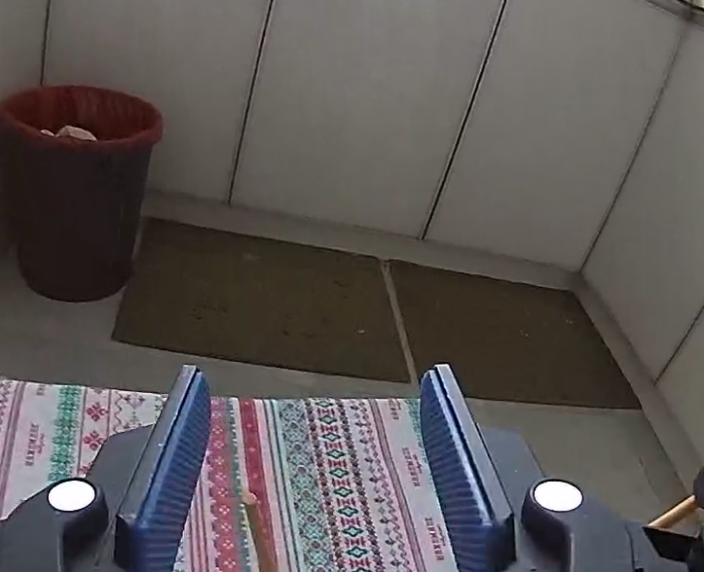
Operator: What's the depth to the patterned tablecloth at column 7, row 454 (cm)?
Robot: 38.6 cm
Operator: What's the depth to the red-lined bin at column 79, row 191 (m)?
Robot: 0.801 m
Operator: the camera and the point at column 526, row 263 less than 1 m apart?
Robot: no
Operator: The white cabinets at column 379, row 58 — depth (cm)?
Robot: 99.8 cm
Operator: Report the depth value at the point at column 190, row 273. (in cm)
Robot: 106.2 cm
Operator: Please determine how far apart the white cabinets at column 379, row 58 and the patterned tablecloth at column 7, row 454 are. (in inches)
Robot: 34.0 in
